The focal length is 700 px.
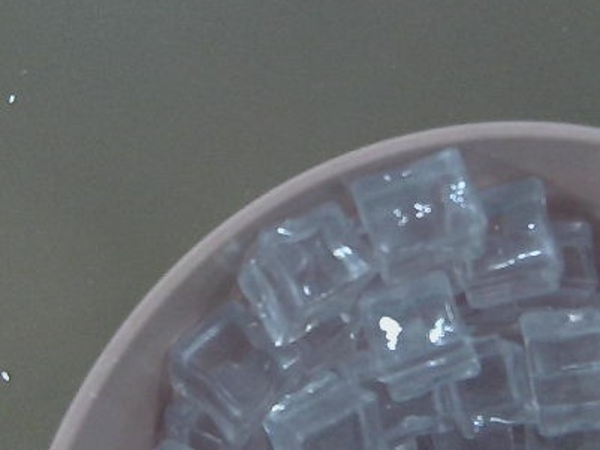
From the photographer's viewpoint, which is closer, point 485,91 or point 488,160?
point 488,160

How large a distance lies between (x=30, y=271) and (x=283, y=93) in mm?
106

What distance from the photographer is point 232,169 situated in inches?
9.52

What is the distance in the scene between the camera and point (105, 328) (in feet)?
0.753

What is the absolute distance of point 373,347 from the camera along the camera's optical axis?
0.535 feet

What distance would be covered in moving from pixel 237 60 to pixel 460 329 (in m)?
0.135

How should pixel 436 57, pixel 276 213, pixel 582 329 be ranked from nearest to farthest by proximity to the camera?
pixel 276 213 < pixel 582 329 < pixel 436 57

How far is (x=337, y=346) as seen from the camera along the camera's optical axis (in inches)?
6.56

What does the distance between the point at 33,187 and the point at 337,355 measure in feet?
0.425

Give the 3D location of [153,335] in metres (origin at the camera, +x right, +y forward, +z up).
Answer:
(-0.031, 0.145, -0.023)

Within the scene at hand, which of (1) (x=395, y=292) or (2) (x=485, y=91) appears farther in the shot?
(2) (x=485, y=91)

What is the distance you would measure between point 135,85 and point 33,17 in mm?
45

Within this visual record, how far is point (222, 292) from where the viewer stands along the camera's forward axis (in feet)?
0.515

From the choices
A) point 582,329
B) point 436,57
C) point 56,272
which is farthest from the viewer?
point 436,57

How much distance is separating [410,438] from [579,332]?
0.050 metres

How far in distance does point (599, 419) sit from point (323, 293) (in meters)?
0.080

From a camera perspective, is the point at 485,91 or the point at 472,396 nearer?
the point at 472,396

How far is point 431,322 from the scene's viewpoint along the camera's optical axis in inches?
6.38

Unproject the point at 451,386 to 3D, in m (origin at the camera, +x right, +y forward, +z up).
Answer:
(0.038, 0.176, -0.041)

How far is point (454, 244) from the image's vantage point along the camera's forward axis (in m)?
0.157

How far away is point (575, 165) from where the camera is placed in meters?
0.155

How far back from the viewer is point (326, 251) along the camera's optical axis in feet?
0.505

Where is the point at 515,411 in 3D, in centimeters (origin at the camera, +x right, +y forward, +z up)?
(5.6, 18.0, -4.9)
